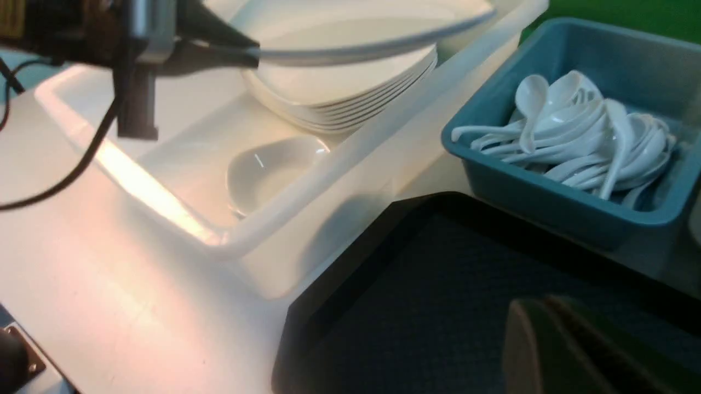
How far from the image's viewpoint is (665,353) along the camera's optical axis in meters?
0.44

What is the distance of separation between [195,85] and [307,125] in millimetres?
224

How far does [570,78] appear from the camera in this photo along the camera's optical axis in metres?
0.60

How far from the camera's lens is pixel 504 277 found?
511 millimetres

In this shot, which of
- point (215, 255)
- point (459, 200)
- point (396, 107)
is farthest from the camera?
point (459, 200)

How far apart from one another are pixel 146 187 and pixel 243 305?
0.16m

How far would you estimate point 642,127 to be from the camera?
1.778 feet

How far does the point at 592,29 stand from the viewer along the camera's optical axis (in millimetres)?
651

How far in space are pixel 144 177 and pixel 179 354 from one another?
0.18 meters

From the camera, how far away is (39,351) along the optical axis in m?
0.52

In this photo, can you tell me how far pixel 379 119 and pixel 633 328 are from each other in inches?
12.05

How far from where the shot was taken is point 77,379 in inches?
19.46

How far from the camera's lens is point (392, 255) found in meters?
0.54

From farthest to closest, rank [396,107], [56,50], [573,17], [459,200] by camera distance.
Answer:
[573,17], [459,200], [396,107], [56,50]

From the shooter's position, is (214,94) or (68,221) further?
(214,94)

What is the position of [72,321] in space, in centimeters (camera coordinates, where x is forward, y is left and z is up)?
(54.2, 31.3, -12.5)

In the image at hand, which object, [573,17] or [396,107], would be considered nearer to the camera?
[396,107]

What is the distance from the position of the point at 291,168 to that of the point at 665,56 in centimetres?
48.3

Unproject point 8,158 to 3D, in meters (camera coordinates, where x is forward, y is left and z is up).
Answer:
(0.760, 0.538, 0.073)

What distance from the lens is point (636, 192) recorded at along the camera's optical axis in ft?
1.79

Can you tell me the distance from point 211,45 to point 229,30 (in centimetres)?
1.9

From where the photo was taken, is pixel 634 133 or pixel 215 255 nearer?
pixel 215 255

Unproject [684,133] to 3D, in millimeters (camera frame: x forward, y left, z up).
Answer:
(576, -374, 84)
